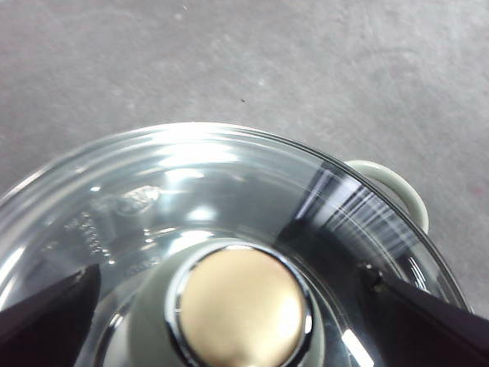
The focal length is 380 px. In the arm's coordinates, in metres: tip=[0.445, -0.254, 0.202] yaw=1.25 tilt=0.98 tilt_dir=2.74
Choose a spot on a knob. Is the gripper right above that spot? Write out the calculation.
Knob: pixel (244, 311)
Going straight down, the gripper lands at: (228, 274)
Error right in the picture ≈ 0.004 m
Error up in the picture ≈ -0.015 m
Picture right, in the arm's axes = (cos(yaw), sin(yaw)) = (cos(1.25), sin(1.25)) = (0.315, 0.949)
Picture up, in the arm's axes = (-sin(yaw), cos(yaw)) = (-0.949, 0.315)
Move = error right * picture right + error up * picture up = 0.004 * (0.315, 0.949) + (-0.015) * (-0.949, 0.315) = (0.015, -0.001) m
Target = tip + move = (0.445, -0.254) + (0.015, -0.001) = (0.460, -0.255) m
Length of the move = sqrt(0.015^2 + (-0.001)^2) = 0.015 m
Lined up (within 0.02 m)? 0.015 < 0.02, so yes
